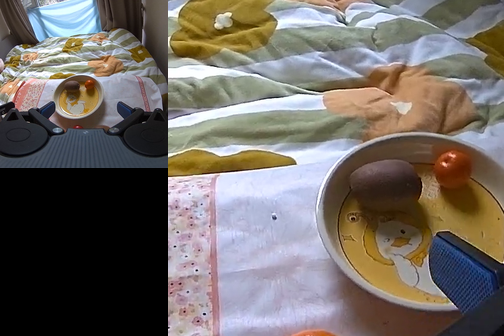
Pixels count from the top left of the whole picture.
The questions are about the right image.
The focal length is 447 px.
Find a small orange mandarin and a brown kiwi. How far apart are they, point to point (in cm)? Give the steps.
Small orange mandarin: pixel (453, 168), depth ≈ 40.3 cm
Brown kiwi: pixel (383, 183), depth ≈ 38.7 cm
Offset in the image plane ≈ 7.3 cm
Depth offset = 40.3 - 38.7 = 1.6 cm
Total distance = √(offset in the image plane² + depth offset²) = √(7.3² + 1.6²) = 7.5 cm
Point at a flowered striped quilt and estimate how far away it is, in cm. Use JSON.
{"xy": [207, 80], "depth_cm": 88.6}
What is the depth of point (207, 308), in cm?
34.4
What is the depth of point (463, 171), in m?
0.404
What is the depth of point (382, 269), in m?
0.356
